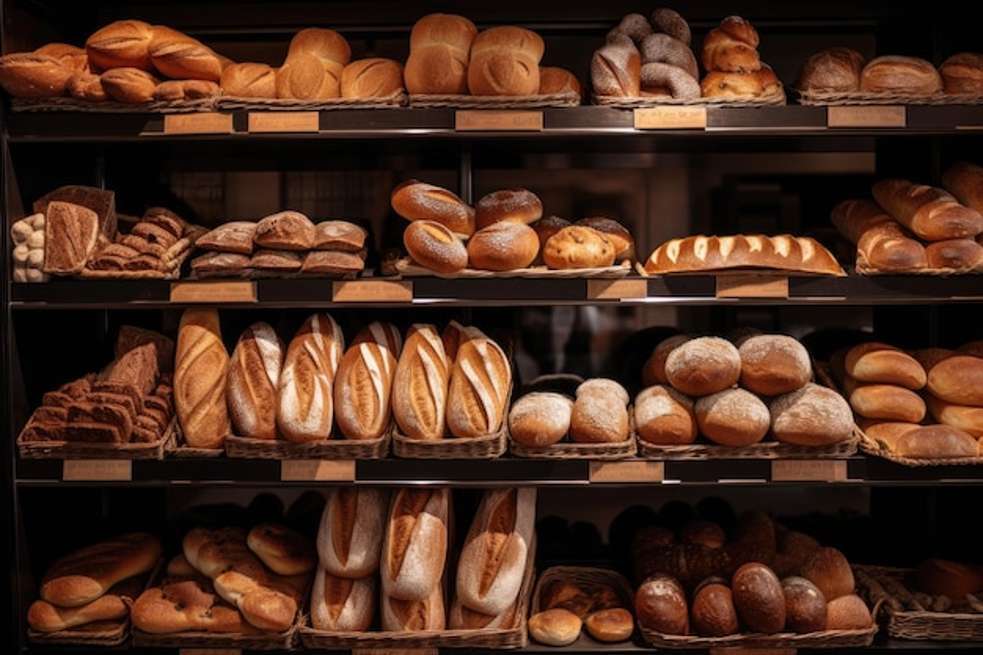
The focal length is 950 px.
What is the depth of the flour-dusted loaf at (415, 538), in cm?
269.9
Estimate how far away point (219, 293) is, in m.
2.688
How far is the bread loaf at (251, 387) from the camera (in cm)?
275.8
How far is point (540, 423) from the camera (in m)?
2.682
